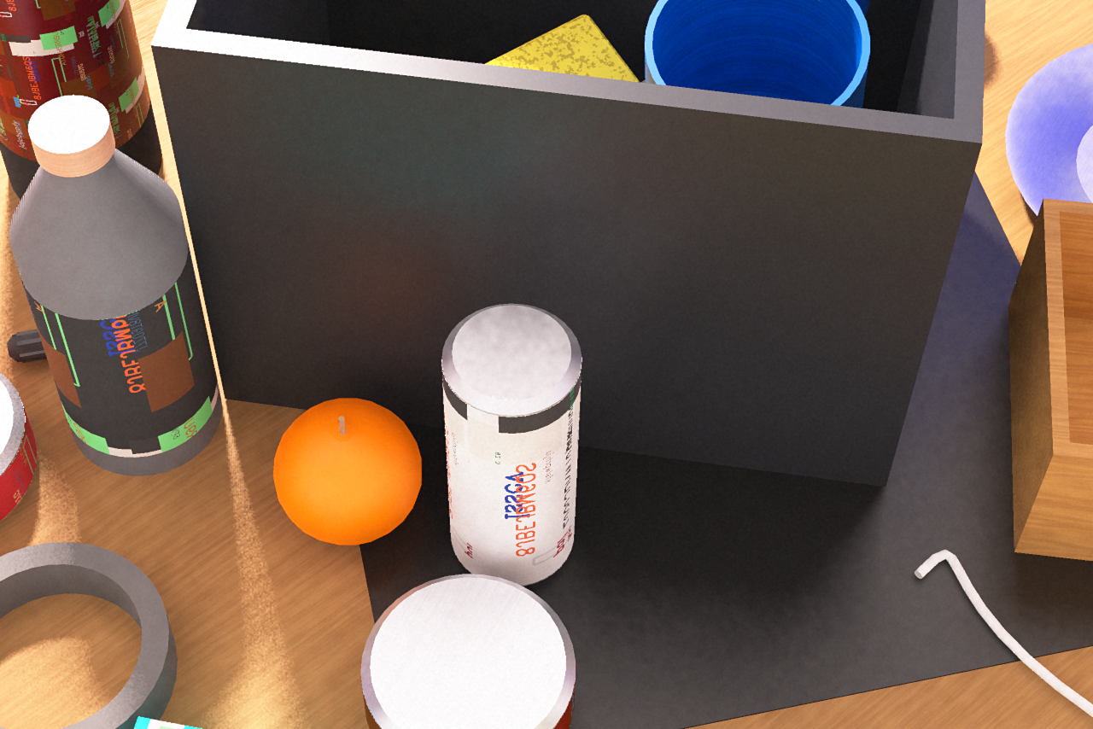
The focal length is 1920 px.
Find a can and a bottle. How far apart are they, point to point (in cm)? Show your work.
Can: at (511, 440), depth ≈ 72.3 cm
Bottle: at (113, 296), depth ≈ 74.9 cm
Offset across the image ≈ 16.6 cm
Depth offset = 74.9 - 72.3 = 2.6 cm
Straight-line distance = √(offset across the image² + depth offset²) = √(16.6² + 2.6²) = 16.8 cm
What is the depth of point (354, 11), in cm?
92.9
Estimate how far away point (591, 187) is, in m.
0.721
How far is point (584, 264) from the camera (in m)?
0.757
